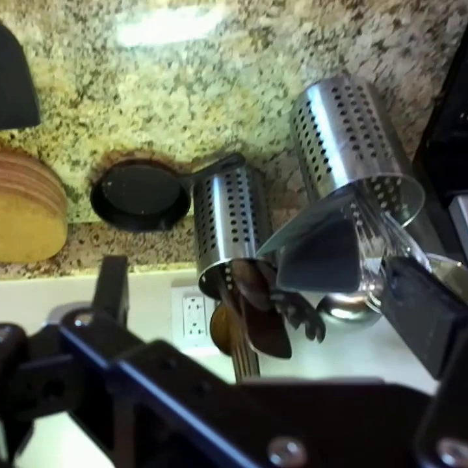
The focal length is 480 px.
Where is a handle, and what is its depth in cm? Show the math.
Pixel: (232, 161)
Edges: (182, 183), (244, 157)
Apparent span = √((244 - 182)² + (183 - 157)²) = 67 px
Actual span ≈ 10.4 cm
Depth = focal length · actual span / apparent span = 480 · 10.4 / 67 = 74.5 cm
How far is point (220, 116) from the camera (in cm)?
65.9
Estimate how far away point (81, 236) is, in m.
0.821
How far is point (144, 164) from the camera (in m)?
0.715
